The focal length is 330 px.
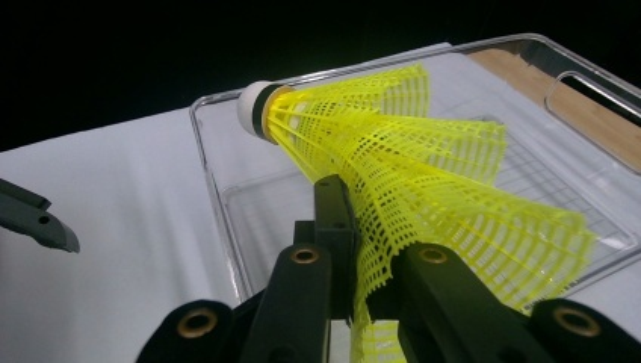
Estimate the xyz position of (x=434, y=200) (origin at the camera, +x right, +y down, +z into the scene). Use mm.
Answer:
(33, 6, 95)

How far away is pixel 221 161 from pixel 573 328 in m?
0.24

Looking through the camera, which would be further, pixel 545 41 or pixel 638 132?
pixel 638 132

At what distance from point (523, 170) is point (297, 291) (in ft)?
0.86

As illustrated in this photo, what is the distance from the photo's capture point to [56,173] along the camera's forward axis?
0.782ft

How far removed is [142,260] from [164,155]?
0.09 meters

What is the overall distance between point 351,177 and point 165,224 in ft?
0.53

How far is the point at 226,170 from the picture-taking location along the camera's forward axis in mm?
248

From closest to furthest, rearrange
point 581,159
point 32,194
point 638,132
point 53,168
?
point 32,194 → point 53,168 → point 581,159 → point 638,132

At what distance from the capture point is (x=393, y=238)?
0.256 feet

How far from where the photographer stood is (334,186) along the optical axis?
97 mm

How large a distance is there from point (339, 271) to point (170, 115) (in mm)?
260

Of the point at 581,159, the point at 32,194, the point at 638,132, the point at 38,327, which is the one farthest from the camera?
the point at 638,132

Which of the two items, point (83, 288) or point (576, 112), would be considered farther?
point (576, 112)

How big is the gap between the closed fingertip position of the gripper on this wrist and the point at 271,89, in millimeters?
68

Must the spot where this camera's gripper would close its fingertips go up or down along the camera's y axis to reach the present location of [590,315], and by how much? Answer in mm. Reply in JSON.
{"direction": "down", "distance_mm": 16}

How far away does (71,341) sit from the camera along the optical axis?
0.554 ft

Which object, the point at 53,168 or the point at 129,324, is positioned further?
the point at 53,168

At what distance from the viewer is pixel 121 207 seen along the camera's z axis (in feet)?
0.73

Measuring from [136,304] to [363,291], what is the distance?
0.522 feet

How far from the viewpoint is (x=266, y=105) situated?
0.14 meters

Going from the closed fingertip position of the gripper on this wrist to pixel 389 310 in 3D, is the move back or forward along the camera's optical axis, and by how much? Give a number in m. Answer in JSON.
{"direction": "back", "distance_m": 0.037}

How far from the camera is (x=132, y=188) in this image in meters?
0.23

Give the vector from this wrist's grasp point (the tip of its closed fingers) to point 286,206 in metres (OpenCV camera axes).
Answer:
(-0.032, 0.011, 0.117)

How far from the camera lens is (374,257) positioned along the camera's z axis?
7.9 centimetres

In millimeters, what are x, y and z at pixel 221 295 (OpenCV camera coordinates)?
(-56, 65, 187)

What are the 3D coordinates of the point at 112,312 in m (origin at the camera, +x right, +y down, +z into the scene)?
(-0.114, 0.072, 0.179)
